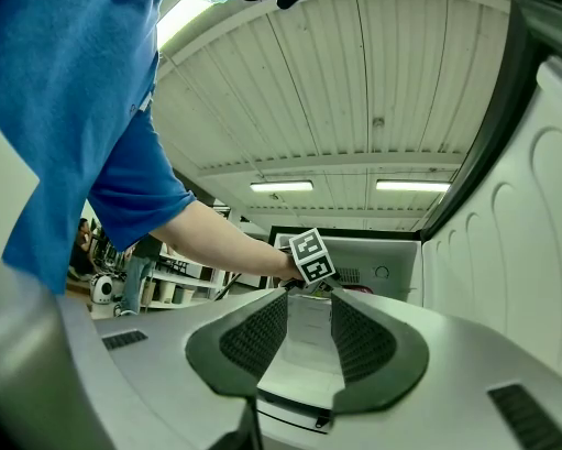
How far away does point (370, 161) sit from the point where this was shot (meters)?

1.963 m or so.

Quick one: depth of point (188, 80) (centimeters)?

About 152.7 cm.

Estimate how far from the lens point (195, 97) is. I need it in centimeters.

Approximately 176.5 cm.

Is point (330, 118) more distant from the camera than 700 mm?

Yes.

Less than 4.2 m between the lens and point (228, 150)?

Yes.

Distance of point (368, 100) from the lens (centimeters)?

130.2 cm from the camera.

